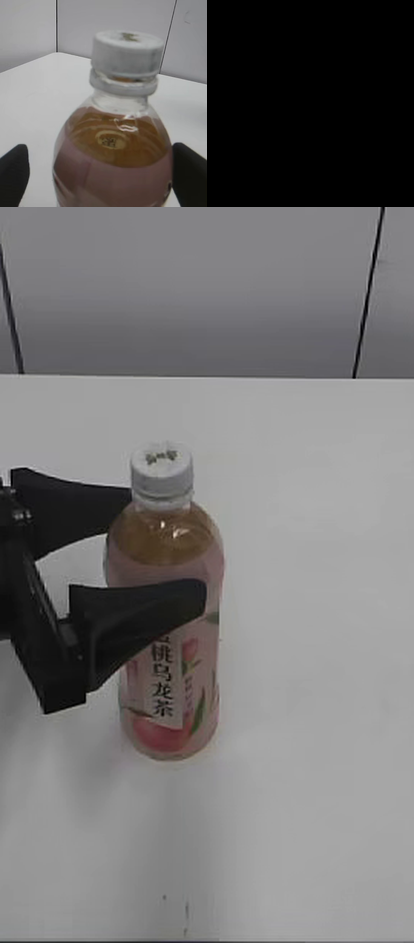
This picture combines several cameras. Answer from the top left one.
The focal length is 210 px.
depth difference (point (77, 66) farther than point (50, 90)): 16.8 cm
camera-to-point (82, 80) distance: 58.5 cm
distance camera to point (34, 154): 32.4 cm
